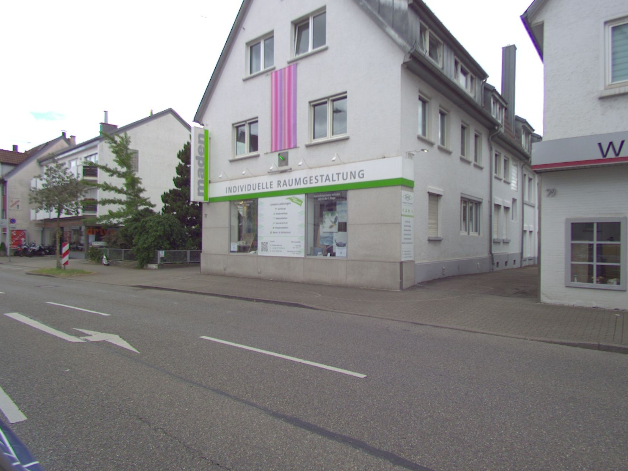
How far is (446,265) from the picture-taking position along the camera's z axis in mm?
13783

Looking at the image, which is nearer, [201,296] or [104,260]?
[201,296]

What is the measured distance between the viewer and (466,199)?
16.2 m

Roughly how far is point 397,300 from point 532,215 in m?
20.5

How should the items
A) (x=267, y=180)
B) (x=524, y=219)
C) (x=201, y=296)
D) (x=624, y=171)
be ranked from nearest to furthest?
1. (x=624, y=171)
2. (x=201, y=296)
3. (x=267, y=180)
4. (x=524, y=219)

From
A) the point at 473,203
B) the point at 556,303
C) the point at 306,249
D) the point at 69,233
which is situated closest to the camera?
the point at 556,303

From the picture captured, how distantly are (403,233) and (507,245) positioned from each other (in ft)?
39.4

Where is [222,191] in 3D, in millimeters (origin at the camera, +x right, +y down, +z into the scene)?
(-3864, -1805, 16506)

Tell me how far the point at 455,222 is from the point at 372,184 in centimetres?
479

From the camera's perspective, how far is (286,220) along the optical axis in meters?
14.1

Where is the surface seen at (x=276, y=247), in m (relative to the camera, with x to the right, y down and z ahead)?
(-1.35, 0.42, 14.44)

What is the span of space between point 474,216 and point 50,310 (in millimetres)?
15495

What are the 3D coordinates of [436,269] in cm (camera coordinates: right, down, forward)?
(410, 110, 1316)

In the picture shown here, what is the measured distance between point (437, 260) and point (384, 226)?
2930 mm

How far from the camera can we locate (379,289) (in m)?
11.6

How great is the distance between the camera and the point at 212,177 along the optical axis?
55.9ft

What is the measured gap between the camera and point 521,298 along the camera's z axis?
978cm

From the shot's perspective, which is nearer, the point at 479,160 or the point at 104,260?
the point at 479,160

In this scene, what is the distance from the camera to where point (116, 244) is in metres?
25.4

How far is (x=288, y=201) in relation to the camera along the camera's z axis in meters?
14.1

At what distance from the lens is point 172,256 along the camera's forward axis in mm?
21537

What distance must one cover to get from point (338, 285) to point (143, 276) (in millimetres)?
9466

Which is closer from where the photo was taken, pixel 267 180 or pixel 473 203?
pixel 267 180
